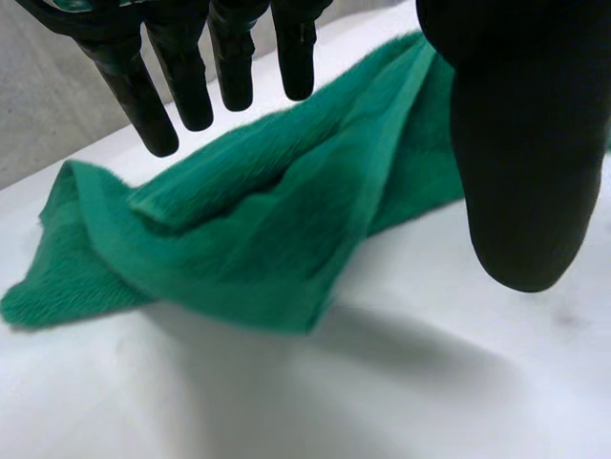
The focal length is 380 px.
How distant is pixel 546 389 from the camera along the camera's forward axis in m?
0.152

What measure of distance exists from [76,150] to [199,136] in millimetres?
299

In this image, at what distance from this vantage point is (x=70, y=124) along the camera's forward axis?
1.922 ft

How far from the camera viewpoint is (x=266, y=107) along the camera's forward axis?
44.2cm

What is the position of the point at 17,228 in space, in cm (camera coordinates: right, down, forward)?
(-28.7, -0.5, 36.9)

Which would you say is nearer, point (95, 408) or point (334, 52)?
point (95, 408)

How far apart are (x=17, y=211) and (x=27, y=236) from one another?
4.22 inches

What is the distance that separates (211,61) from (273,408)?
702mm

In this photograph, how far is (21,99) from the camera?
0.538 metres

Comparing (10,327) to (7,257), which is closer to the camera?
(10,327)

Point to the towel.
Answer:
(259, 219)

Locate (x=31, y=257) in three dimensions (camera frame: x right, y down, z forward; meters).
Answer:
(-0.223, 0.020, 0.302)

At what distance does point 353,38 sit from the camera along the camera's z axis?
62.1 centimetres

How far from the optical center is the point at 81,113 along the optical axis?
1.944ft

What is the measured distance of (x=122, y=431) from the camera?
0.542 ft

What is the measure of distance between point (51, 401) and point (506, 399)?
0.207 metres

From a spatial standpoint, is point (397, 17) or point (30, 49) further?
point (397, 17)

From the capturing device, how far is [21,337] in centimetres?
22.0
